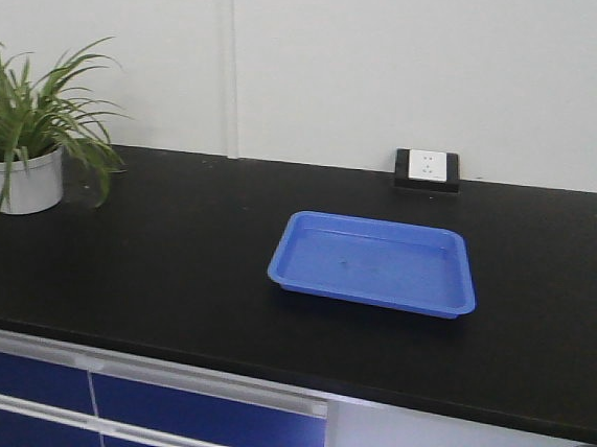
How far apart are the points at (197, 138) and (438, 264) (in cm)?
75.2
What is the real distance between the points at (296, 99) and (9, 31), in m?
0.81
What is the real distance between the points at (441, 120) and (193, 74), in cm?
63.5
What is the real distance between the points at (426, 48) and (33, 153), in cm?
90.3
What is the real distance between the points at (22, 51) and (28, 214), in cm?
56.5
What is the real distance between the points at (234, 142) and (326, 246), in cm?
50.2
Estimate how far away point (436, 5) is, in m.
1.15
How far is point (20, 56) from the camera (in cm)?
140.7
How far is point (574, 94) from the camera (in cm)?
114.5
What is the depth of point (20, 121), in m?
1.05
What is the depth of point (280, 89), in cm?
129.1
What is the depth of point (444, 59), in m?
1.19
